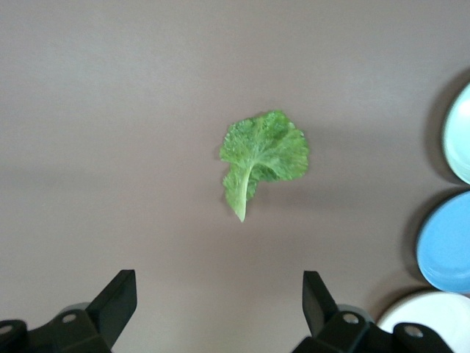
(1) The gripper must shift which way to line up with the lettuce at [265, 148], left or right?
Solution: It's right for the lettuce at [265, 148].
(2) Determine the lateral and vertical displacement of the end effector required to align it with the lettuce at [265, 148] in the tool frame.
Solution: Move 5.2 cm right and 8.5 cm up.
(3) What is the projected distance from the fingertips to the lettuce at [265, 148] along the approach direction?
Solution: The lettuce at [265, 148] is 27.3 cm ahead.
